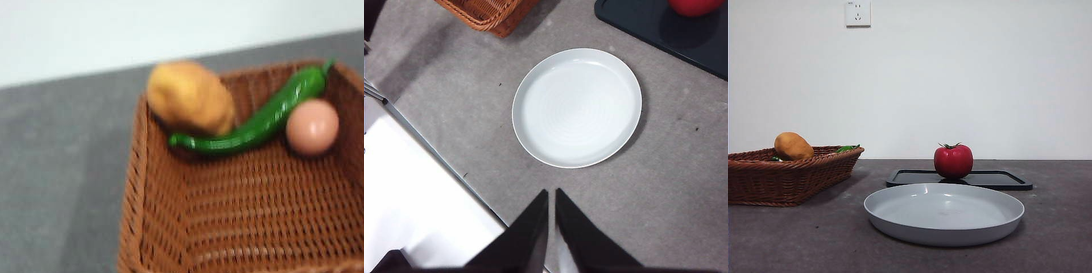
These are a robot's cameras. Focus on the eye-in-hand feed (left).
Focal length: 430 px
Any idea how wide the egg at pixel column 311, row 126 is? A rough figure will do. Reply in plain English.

To grasp the egg at pixel column 311, row 126, the gripper must open about 4 centimetres.

